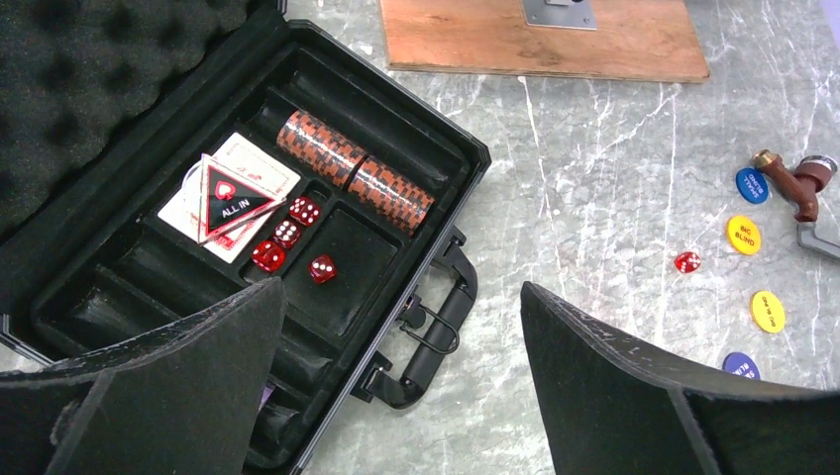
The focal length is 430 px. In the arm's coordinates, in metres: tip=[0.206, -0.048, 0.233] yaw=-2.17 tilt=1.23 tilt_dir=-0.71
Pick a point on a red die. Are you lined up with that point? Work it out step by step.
Red die: pixel (266, 256)
Where the gripper would land if it went straight down: (337, 340)
Error right in the image ≈ -0.059 m
Error up in the image ≈ 0.060 m
Image right, in the arm's axes = (cos(yaw), sin(yaw)) = (cos(-2.17), sin(-2.17)) = (-0.564, -0.826)
Image up, in the arm's axes = (-sin(yaw), cos(yaw)) = (0.826, -0.564)
Move = error right × image right + error up × image up = -0.059 × (-0.564, -0.826) + 0.060 × (0.826, -0.564) = (0.083, 0.015) m
Goal = tip + move = (0.206, -0.048) + (0.083, 0.015) = (0.289, -0.033) m
Distance to move = √(0.083² + 0.015²) = 0.084 m
Lined up (within 0.02 m)? 0.084 ≥ 0.02, so no
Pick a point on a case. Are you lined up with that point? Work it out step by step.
Case: pixel (109, 276)
Where the gripper would land if it went straight down: (337, 340)
Error right in the image ≈ -0.163 m
Error up in the image ≈ 0.038 m
Image right, in the arm's axes = (cos(yaw), sin(yaw)) = (cos(-2.17), sin(-2.17)) = (-0.564, -0.826)
Image up, in the arm's axes = (-sin(yaw), cos(yaw)) = (0.826, -0.564)
Move = error right × image right + error up × image up = -0.163 × (-0.564, -0.826) + 0.038 × (0.826, -0.564) = (0.123, 0.113) m
Goal = tip + move = (0.206, -0.048) + (0.123, 0.113) = (0.329, 0.065) m
Distance to move = √(0.123² + 0.113²) = 0.167 m
Lined up (within 0.02 m)? 0.167 ≥ 0.02, so no
